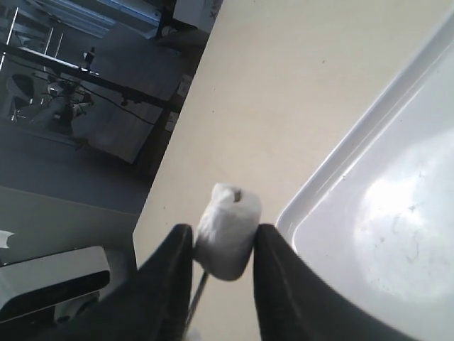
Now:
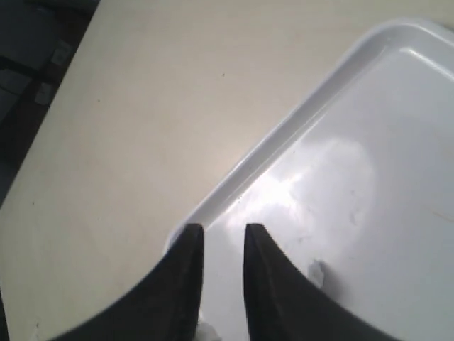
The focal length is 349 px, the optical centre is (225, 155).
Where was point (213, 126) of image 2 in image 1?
[315, 111]
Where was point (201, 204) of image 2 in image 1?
[306, 184]
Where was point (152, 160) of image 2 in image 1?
[260, 153]
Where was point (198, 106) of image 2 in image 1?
[300, 96]
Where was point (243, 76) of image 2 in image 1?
[344, 58]
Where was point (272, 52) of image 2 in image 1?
[372, 29]
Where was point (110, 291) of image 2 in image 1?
hidden
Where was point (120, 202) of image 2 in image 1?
hidden
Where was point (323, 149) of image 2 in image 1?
[432, 111]
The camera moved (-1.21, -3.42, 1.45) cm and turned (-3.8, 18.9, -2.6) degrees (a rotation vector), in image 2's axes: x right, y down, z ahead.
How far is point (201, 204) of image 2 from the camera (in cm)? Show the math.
In image 1: (306, 184)
Lens distortion: small
With the camera's turn undone = (306, 184) rotated by (3.8, -18.9, 2.6) degrees = (188, 161)
Shift in y = 161 - 204 = -43 px
Pixels from centre = 161 - 155 = 6 px
Depth = (focal length · move down - pixels from centre · move ahead) / shift = (349 · (-3.42) - 6 · 1.45) / (-43) = (-1193.58 - 8.7) / (-43) = -1202.28 / (-43) = 28.0 cm
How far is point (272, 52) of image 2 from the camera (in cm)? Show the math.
In image 1: (372, 29)
Lens distortion: small
With the camera's turn undone = (372, 29) rotated by (3.8, -18.9, 2.6) degrees = (257, 17)
Shift in y = 17 - 52 = -35 px
Pixels from centre = 17 - 155 = -138 px
Depth = (focal length · move down - pixels from centre · move ahead) / shift = (349 · (-3.42) - (-138) · 1.45) / (-35) = (-1193.58 - (-200.1)) / (-35) = -993.48 / (-35) = 28.4 cm
